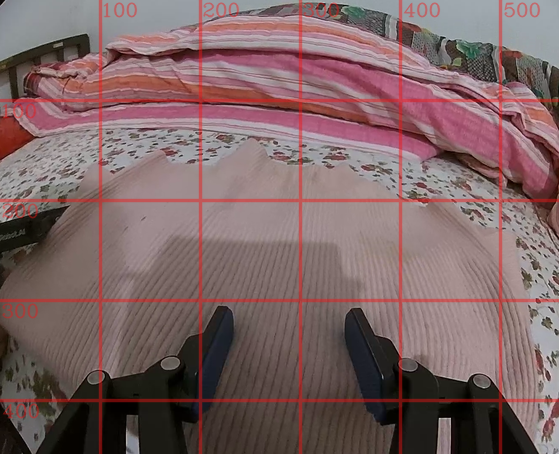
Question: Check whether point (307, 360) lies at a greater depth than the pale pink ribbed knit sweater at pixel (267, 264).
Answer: nope

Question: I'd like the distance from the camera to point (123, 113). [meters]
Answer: 0.484 m

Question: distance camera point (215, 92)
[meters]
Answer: 0.457 m

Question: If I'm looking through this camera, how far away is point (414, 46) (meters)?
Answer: 0.420 m

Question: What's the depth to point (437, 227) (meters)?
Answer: 0.189 m

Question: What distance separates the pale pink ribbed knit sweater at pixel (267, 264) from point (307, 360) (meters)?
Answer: 0.061 m

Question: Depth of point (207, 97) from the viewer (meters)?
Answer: 0.467 m

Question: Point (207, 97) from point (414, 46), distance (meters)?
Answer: 0.458 m

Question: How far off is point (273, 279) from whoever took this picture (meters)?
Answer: 0.140 m

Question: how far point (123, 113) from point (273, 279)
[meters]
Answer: 0.574 m

